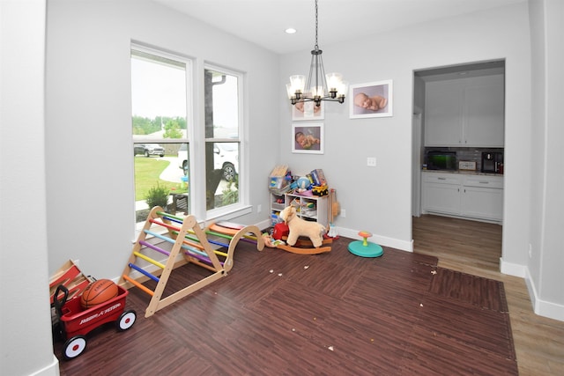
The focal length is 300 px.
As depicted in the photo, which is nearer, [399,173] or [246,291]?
[246,291]

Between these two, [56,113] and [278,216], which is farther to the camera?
[278,216]

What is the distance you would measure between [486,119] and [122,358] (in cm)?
621

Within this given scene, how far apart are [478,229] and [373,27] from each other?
3533 millimetres

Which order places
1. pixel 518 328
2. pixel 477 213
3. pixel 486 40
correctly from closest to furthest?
pixel 518 328 < pixel 486 40 < pixel 477 213

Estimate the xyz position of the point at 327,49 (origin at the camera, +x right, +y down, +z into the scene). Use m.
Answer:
(0.65, -1.97, 4.24)

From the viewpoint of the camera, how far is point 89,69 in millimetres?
2496

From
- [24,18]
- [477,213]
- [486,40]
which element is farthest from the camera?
[477,213]

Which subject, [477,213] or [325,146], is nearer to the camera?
[325,146]

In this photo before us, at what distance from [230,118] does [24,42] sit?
2.65 meters

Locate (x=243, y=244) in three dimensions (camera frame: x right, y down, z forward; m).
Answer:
(-0.52, 0.77, 4.05)

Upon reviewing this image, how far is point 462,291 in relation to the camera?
2795mm

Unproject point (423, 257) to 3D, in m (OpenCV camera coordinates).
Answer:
(1.73, 0.85, 3.63)

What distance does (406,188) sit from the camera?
3.78 meters

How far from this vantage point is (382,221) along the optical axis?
4027 millimetres

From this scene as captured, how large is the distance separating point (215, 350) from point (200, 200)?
1898mm

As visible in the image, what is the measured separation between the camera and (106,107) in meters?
2.63

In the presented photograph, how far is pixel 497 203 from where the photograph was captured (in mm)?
5059

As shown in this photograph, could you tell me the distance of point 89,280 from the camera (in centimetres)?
230

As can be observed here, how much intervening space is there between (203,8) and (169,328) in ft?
10.1

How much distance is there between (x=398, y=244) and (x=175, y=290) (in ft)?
9.07

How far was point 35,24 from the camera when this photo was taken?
1536 millimetres

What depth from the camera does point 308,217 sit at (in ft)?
14.1
